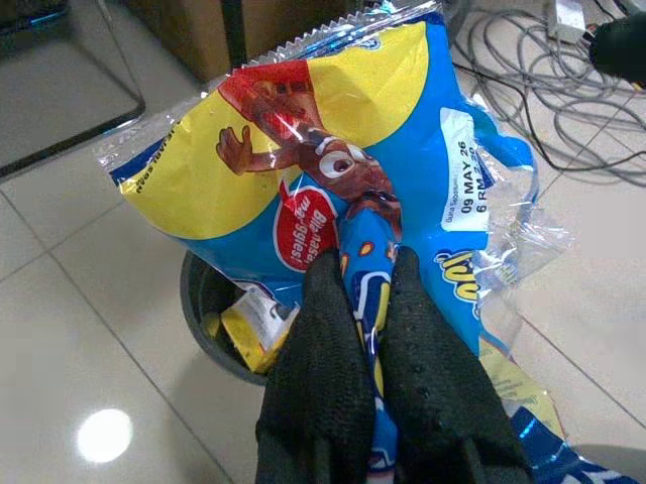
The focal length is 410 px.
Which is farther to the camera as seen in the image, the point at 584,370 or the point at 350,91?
the point at 584,370

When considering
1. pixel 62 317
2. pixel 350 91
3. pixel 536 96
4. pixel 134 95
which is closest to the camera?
pixel 350 91

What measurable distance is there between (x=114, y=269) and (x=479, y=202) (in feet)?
2.42

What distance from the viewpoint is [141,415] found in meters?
0.64

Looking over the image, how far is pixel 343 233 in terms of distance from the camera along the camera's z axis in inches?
3.84

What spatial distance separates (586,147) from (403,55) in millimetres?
1069

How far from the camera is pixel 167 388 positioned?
2.160ft

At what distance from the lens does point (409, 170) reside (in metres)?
0.10

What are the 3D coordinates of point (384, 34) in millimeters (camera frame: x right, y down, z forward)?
(14, -49, 95)

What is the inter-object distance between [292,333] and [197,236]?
4.0 cm

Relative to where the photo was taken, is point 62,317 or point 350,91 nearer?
point 350,91

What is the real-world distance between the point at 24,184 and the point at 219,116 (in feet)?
2.82

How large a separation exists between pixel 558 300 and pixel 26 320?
0.96 metres

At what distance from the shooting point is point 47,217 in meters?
0.74

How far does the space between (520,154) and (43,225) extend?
823 mm

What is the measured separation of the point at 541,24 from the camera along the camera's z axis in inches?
43.61

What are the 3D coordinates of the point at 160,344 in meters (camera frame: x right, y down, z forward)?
(-0.272, 0.172, 0.683)

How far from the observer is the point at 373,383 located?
6.1 cm

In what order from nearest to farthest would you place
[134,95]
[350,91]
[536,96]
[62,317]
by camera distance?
[350,91] → [62,317] → [134,95] → [536,96]

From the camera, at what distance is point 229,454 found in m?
0.63

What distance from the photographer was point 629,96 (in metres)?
1.04

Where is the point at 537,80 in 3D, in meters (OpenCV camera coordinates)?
(0.544, -0.411, 1.024)
